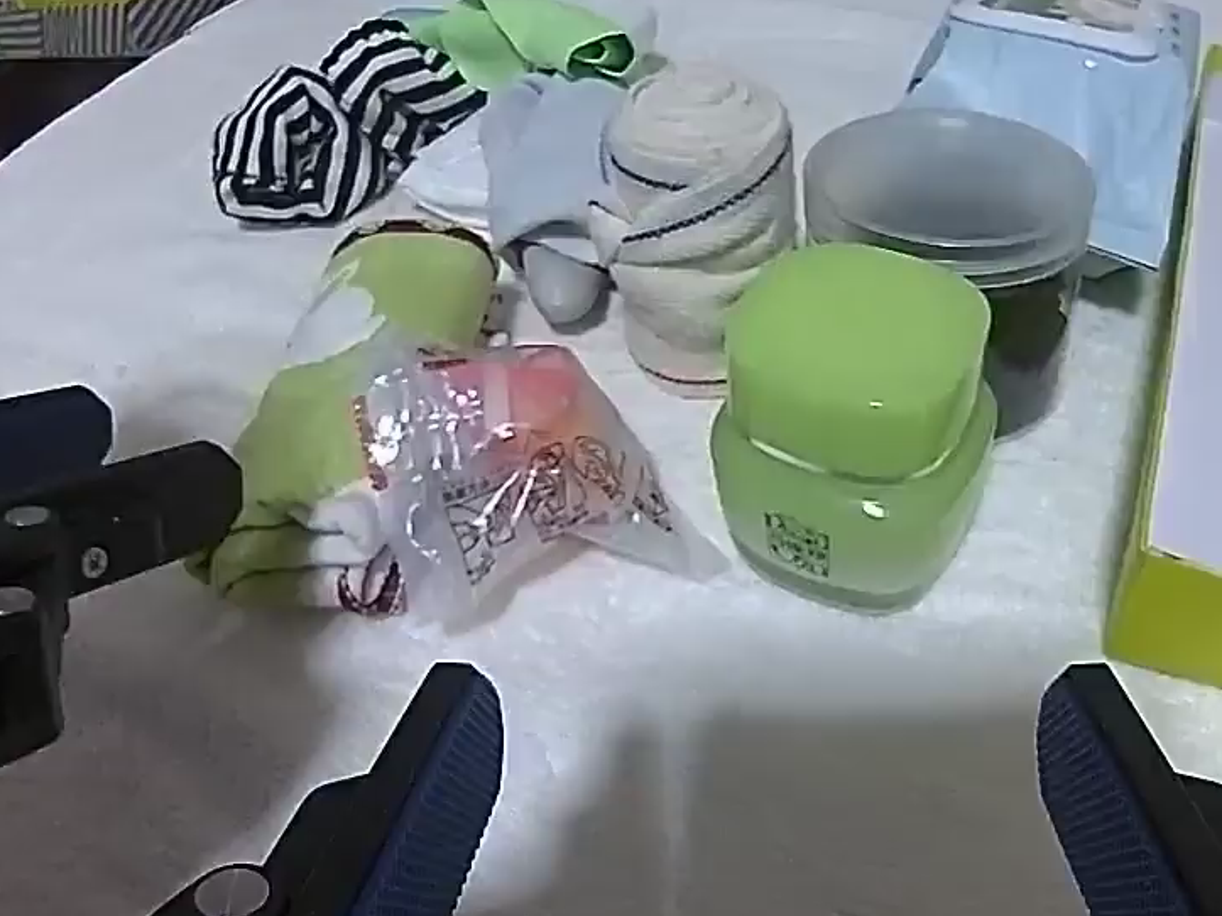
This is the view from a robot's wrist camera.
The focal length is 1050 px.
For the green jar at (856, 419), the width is fifty-two millimetres.
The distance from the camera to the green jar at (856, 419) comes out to one hundred eighty millimetres.
